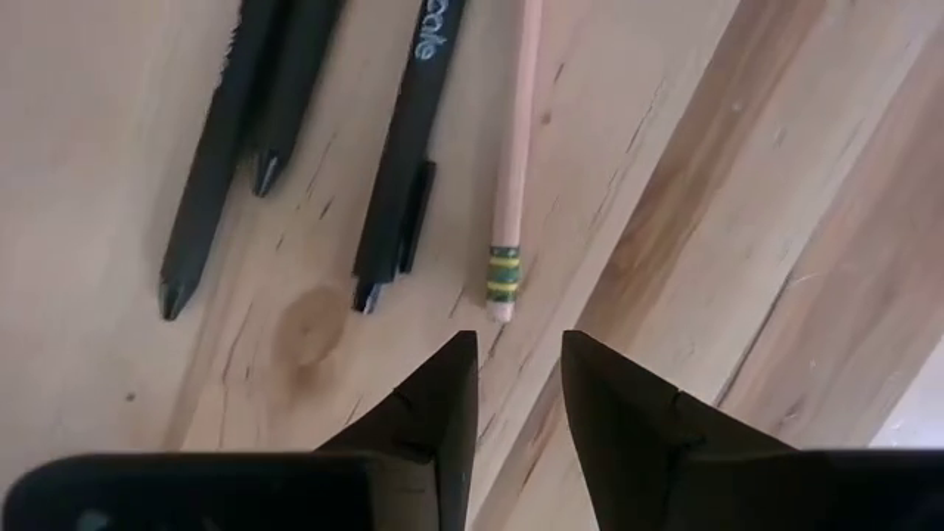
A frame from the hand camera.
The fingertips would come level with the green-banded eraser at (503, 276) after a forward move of 2.2 centimeters.
